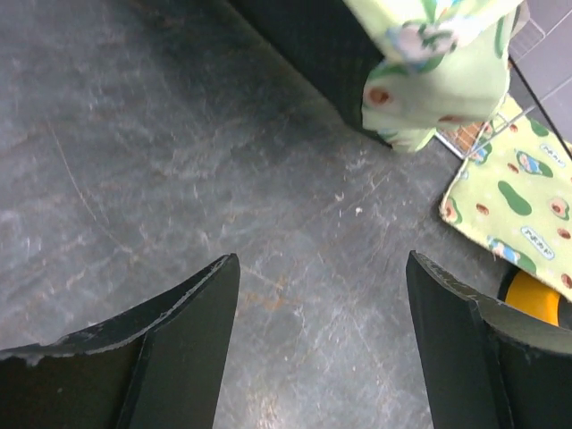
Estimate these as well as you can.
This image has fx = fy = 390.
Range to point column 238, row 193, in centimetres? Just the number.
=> 35.8
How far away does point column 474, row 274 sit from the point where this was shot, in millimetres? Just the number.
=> 424
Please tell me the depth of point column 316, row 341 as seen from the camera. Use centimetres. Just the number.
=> 32.6
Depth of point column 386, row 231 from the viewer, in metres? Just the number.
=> 0.403
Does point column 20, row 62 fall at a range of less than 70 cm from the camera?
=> Yep
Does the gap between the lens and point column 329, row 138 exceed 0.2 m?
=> Yep
